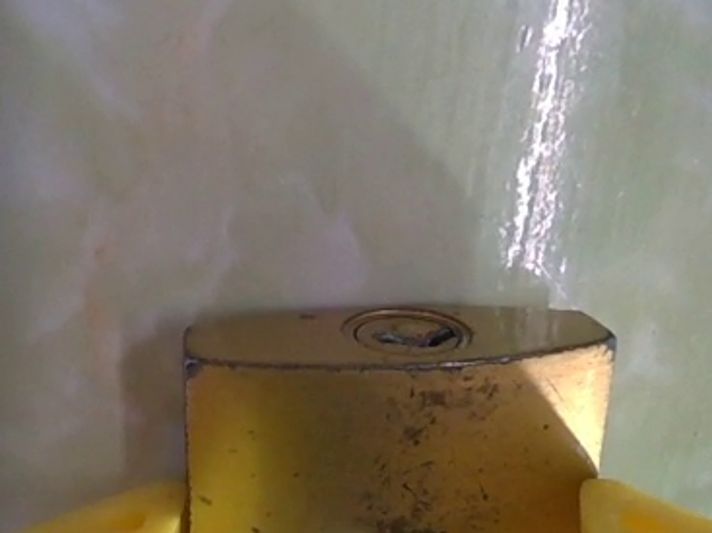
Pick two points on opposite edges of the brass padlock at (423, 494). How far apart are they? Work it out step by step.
Real span ~ 4.3 cm
Opposite edges: (192, 498), (578, 492)
Apparent span = sqrt((578 - 192)**2 + (498 - 492)**2) = 386 px
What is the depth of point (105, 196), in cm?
8.3
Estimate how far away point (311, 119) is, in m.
0.09
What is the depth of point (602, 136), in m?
0.09
